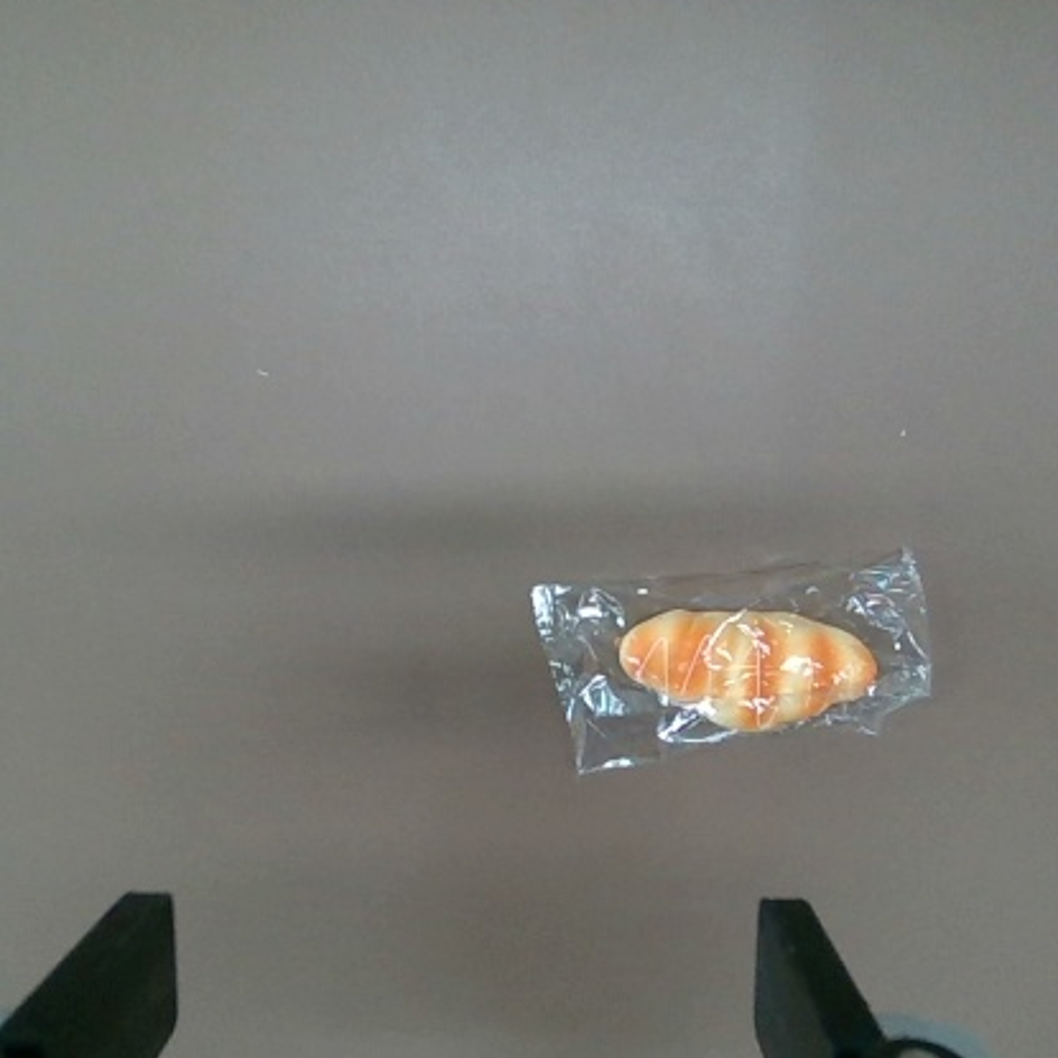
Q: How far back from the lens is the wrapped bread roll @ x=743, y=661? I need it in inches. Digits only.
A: 19.8
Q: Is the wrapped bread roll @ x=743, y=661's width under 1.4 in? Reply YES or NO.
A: NO
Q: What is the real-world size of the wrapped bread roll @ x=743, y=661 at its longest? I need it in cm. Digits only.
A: 13.1
